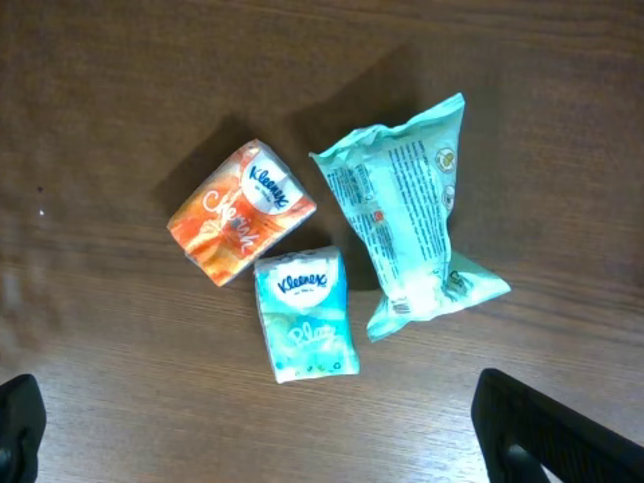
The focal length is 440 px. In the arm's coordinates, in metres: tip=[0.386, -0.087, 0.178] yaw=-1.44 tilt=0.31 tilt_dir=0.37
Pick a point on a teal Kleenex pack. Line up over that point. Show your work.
Teal Kleenex pack: pixel (301, 279)
Going straight down, the gripper lands at: (281, 257)
Gap right in the picture ~ 0.012 m
Gap up in the picture ~ -0.013 m
Picture right, in the arm's axes = (cos(yaw), sin(yaw)) = (cos(-1.44), sin(-1.44)) = (0.130, -0.991)
Picture up, in the arm's axes = (-sin(yaw), cos(yaw)) = (0.991, 0.130)
Move = gap right * picture right + gap up * picture up = 0.012 * (0.130, -0.991) + (-0.013) * (0.991, 0.130) = (-0.011, -0.014) m
New position = tip + move = (0.386, -0.087) + (-0.011, -0.014) = (0.375, -0.101) m
Distance to move = sqrt((-0.011)**2 + (-0.014)**2) = 0.018 m
Already lined up (within 0.02 m)? 0.018 < 0.02, so yes
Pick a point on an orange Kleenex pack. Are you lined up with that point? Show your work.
Orange Kleenex pack: pixel (250, 203)
Going straight down, the gripper lands at: (281, 257)
Gap right in the picture ~ -0.018 m
Gap up in the picture ~ 0.031 m
Picture right, in the arm's axes = (cos(yaw), sin(yaw)) = (cos(-1.44), sin(-1.44)) = (0.130, -0.991)
Picture up, in the arm's axes = (-sin(yaw), cos(yaw)) = (0.991, 0.130)
Move = gap right * picture right + gap up * picture up = -0.018 * (0.130, -0.991) + 0.031 * (0.991, 0.130) = (0.028, 0.022) m
New position = tip + move = (0.386, -0.087) + (0.028, 0.022) = (0.414, -0.065) m
Distance to move = sqrt(0.028**2 + 0.022**2) = 0.036 m
Lined up (within 0.02 m)? 0.036 >= 0.02, so no
